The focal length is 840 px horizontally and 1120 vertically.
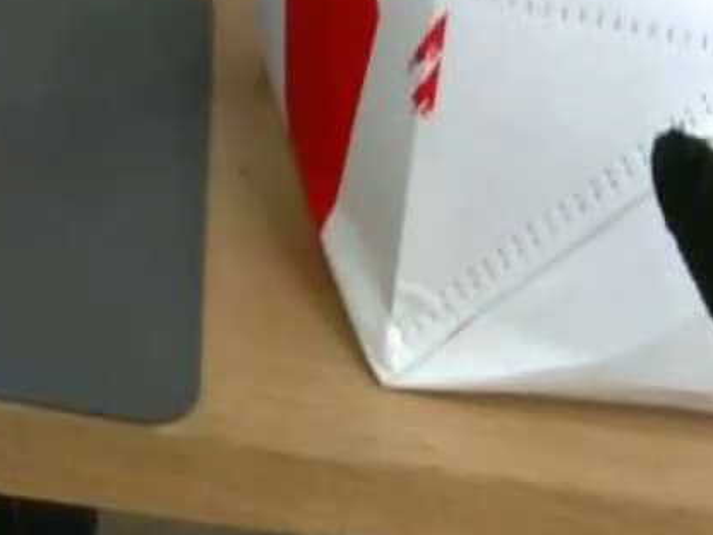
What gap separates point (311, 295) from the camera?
0.991 ft

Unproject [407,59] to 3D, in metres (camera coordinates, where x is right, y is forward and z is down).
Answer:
(0.014, 0.242, -0.046)

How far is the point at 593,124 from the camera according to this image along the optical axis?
0.801 ft

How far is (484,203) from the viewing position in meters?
0.250

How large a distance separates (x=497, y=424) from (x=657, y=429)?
0.186 ft

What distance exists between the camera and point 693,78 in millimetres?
243

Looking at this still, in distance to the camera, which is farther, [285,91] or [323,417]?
[285,91]

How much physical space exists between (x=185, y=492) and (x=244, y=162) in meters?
0.160

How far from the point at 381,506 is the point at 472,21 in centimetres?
10.7

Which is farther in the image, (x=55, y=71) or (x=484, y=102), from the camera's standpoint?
(x=55, y=71)

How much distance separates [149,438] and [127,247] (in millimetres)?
81

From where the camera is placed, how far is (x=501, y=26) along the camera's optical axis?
23.4cm

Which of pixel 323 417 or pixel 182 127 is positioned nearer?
pixel 323 417

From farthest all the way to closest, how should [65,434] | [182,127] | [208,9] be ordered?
[208,9] → [182,127] → [65,434]

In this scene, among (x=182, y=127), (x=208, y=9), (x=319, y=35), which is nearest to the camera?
(x=319, y=35)

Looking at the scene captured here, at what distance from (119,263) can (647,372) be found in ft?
0.576

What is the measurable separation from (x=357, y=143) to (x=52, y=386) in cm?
10.7

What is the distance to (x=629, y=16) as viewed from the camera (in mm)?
235

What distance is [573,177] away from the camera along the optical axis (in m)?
0.248

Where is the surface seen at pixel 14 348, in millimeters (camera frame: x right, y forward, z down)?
(-103, 243, 19)

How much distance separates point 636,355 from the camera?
0.888 feet

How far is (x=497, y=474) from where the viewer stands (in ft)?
0.835

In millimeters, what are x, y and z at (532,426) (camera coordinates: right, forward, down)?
(53, 273, 36)
